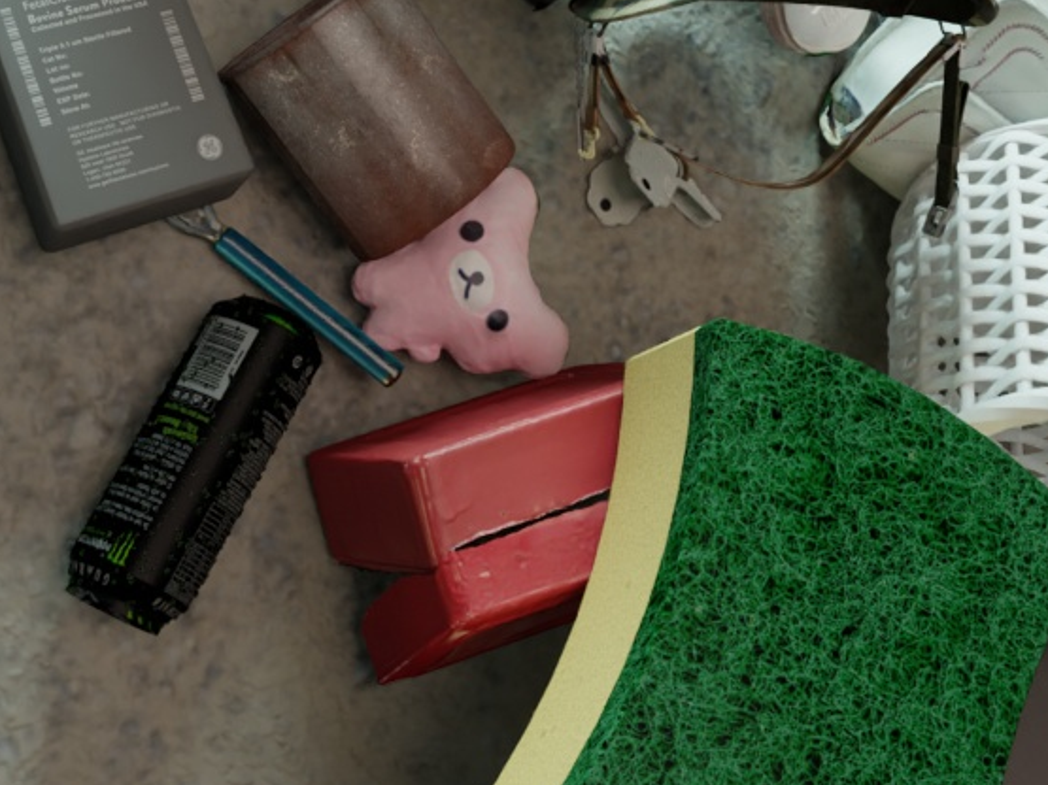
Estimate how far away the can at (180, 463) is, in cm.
71.5
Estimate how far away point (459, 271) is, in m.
0.766
